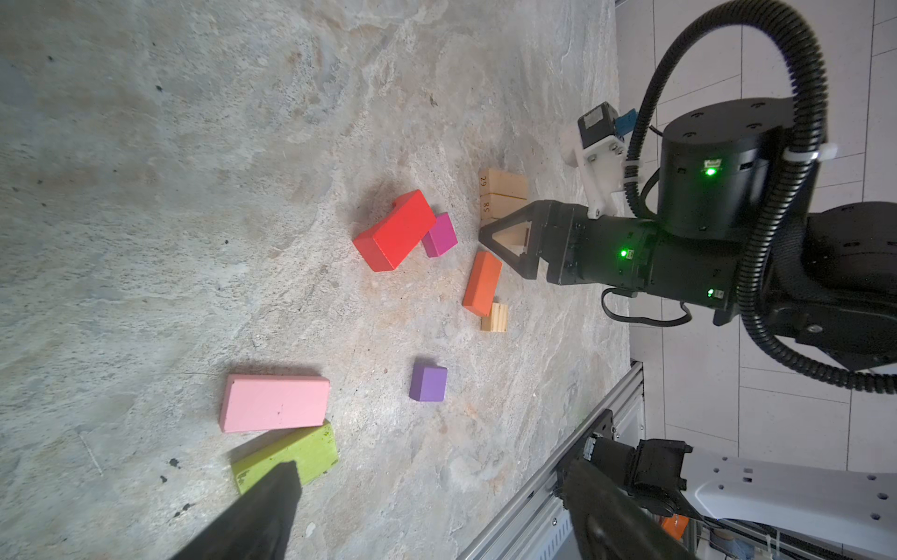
If you covered the half of the photo that does show the pink rectangle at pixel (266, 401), which half would stay visible, right or left? -> right
Is the claim 'the lime green block at pixel (309, 446) is not on the right side of the photo' correct? -> yes
If the photo were flipped vertically, which side would the pink rectangle be on, right or left? -> left
